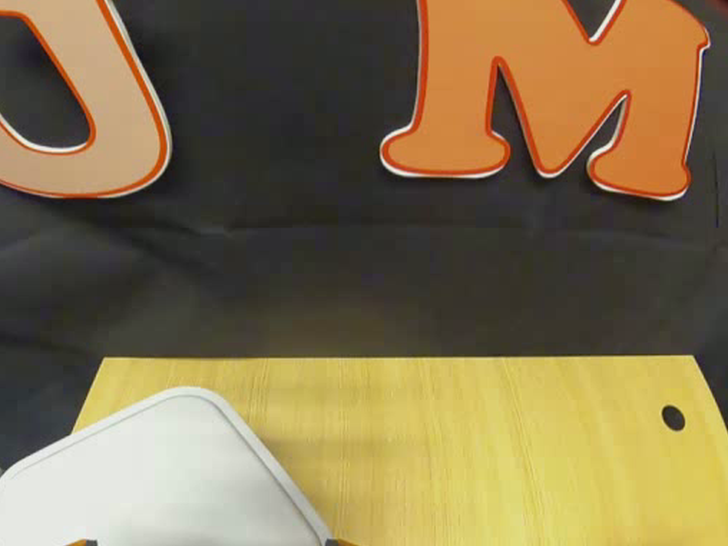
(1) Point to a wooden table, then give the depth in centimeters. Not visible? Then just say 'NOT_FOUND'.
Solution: (516, 483), 57 cm
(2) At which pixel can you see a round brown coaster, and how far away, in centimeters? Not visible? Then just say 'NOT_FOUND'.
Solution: NOT_FOUND
